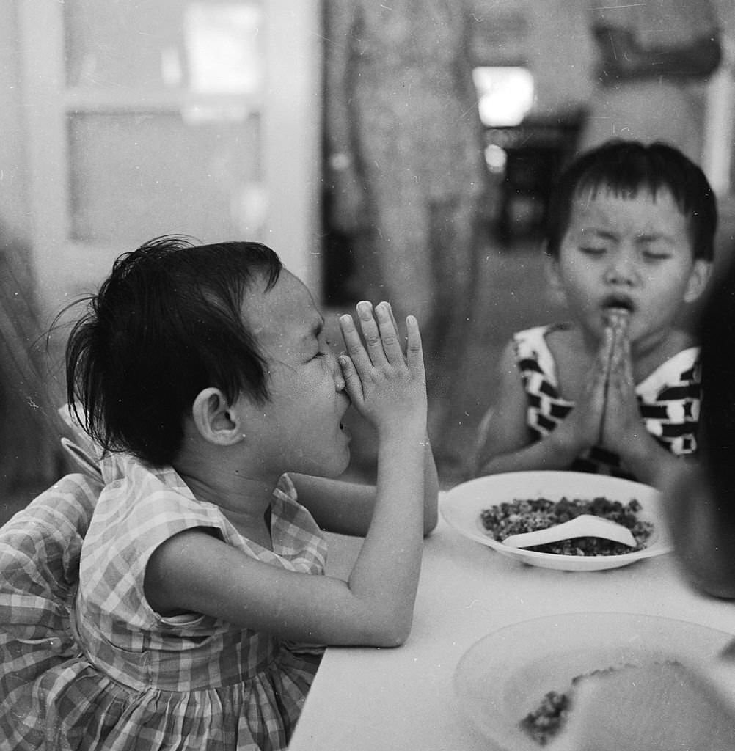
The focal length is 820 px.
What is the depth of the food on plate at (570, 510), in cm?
87.0
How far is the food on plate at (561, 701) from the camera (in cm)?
53.2
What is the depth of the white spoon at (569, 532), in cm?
78.6
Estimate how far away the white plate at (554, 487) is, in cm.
94.2
